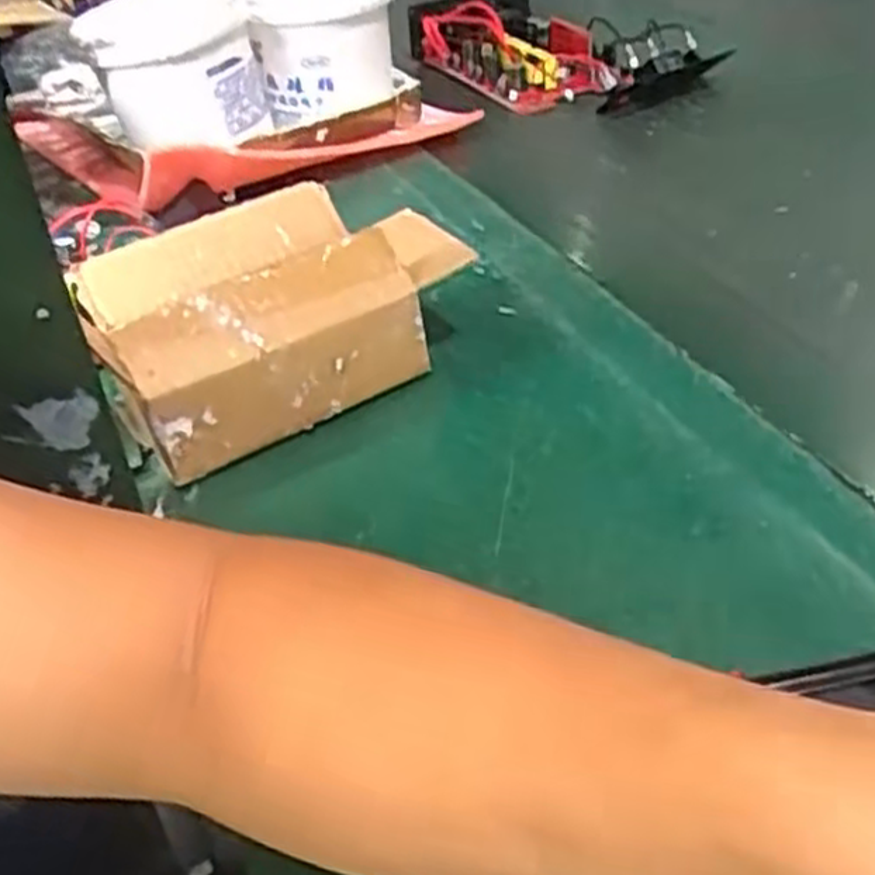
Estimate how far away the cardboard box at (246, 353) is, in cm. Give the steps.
Endpoints: (125, 412), (476, 252)
True size ≈ 20.9 cm
Apparent size = √((476 − 125)² + (412 − 252)²) = 386 px
Focal length ≈ 1020 px
Depth = focal length × true size ÷ apparent size = 1020 × 20.9 ÷ 386 = 55.2 cm
